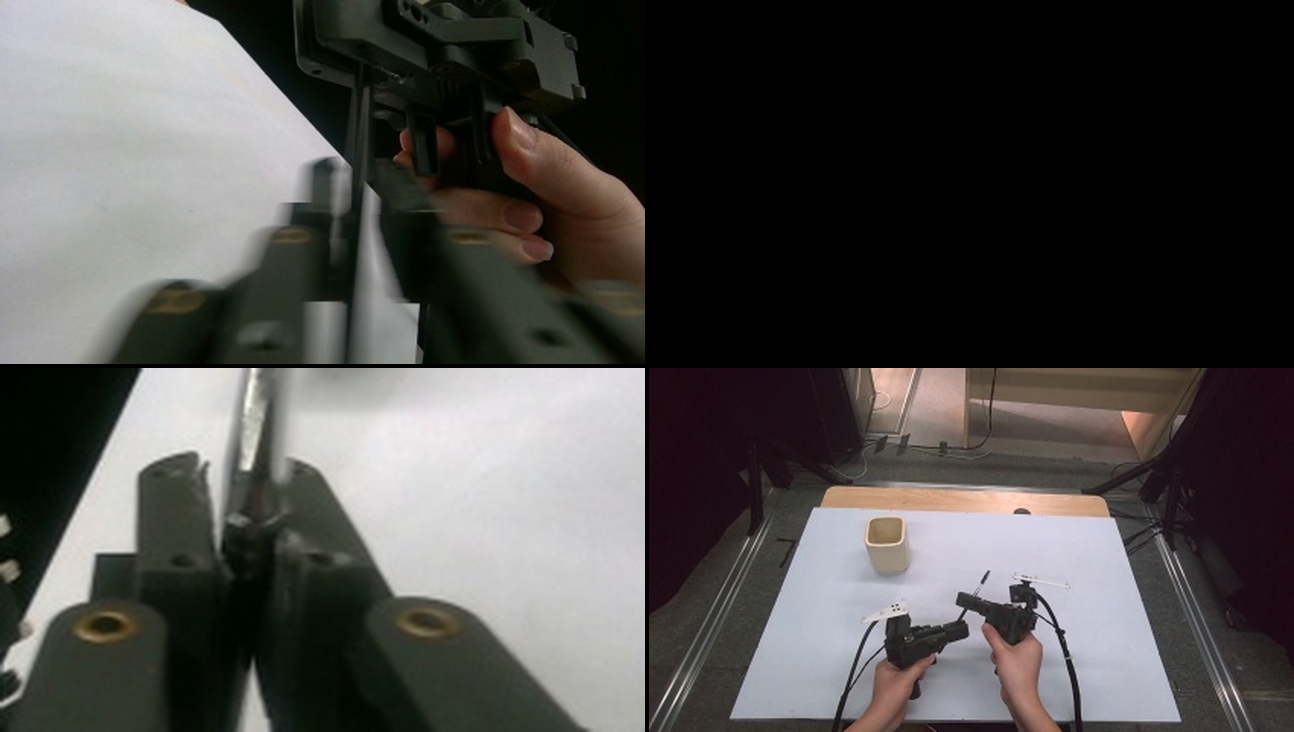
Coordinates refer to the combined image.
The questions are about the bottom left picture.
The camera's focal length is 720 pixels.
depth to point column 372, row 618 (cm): 8.0
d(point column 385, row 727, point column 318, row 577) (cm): 1.8
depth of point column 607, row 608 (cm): 20.4
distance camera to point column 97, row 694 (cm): 6.1
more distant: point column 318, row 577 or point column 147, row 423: point column 147, row 423
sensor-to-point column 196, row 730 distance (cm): 8.5
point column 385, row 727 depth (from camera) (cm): 7.5
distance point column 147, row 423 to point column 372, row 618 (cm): 39.5
